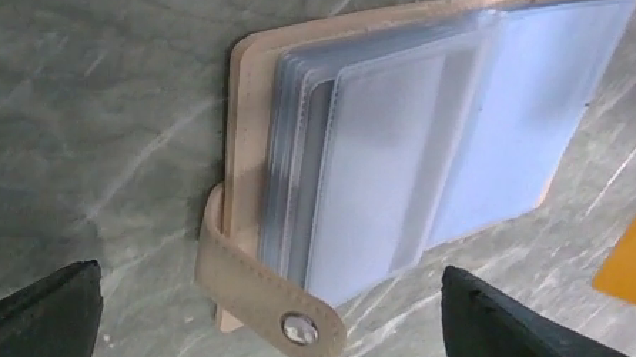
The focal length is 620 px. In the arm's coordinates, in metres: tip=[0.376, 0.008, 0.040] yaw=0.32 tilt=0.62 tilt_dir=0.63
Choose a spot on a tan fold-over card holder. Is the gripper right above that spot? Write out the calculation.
Tan fold-over card holder: at (258, 300)
Where the gripper would land: (268, 277)
Offset right in the picture ~ -0.004 m
Offset up in the picture ~ -0.004 m
Picture right, in the arm's axes = (cos(yaw), sin(yaw)) = (cos(0.32), sin(0.32)) = (0.949, 0.315)
Picture up, in the arm's axes = (-sin(yaw), cos(yaw)) = (-0.315, 0.949)
Move = offset right * picture right + offset up * picture up = -0.004 * (0.949, 0.315) + (-0.004) * (-0.315, 0.949) = (-0.003, -0.005) m
Target = tip + move = (0.376, 0.008) + (-0.003, -0.005) = (0.373, 0.003) m
Length of the move = sqrt((-0.003)**2 + (-0.005)**2) = 0.006 m
Lined up (within 0.02 m)? 0.006 < 0.02, so yes
